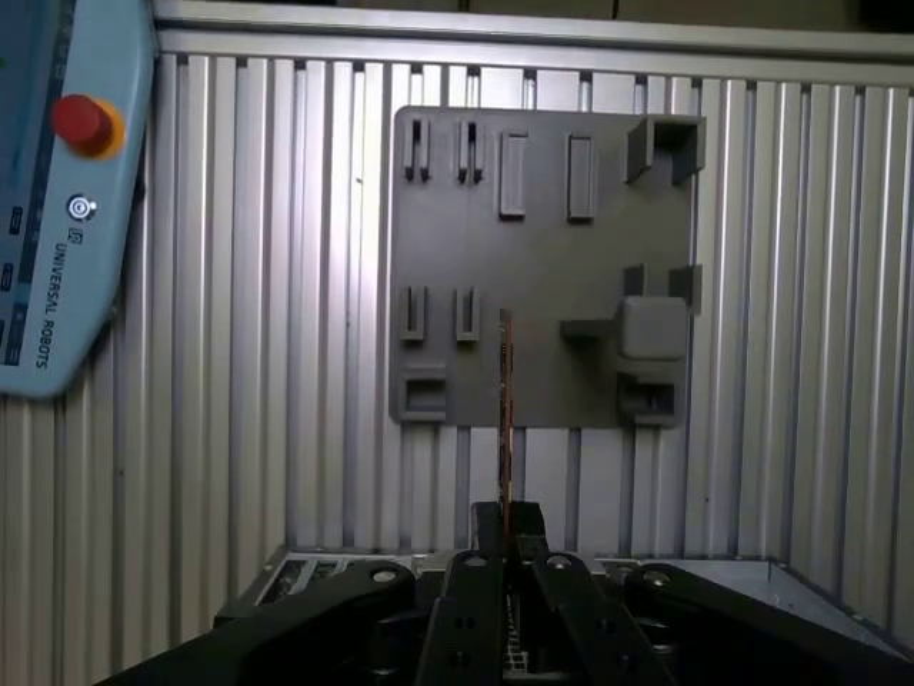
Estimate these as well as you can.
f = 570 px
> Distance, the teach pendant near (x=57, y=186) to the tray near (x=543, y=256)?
Roughly 31.2cm.
